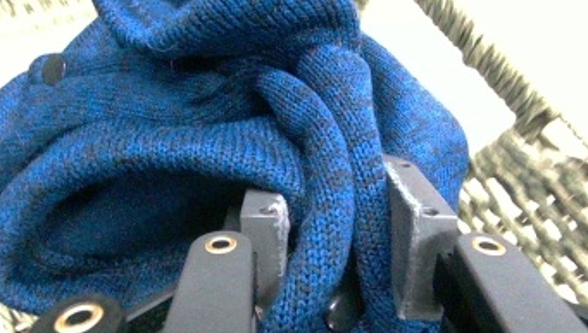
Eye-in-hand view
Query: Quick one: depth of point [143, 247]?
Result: It's roughly 0.099 meters from the lens.
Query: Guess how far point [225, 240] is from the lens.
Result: Estimated at 0.072 meters.
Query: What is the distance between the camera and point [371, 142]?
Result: About 0.091 meters from the camera.
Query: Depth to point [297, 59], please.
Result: Depth: 0.094 meters.
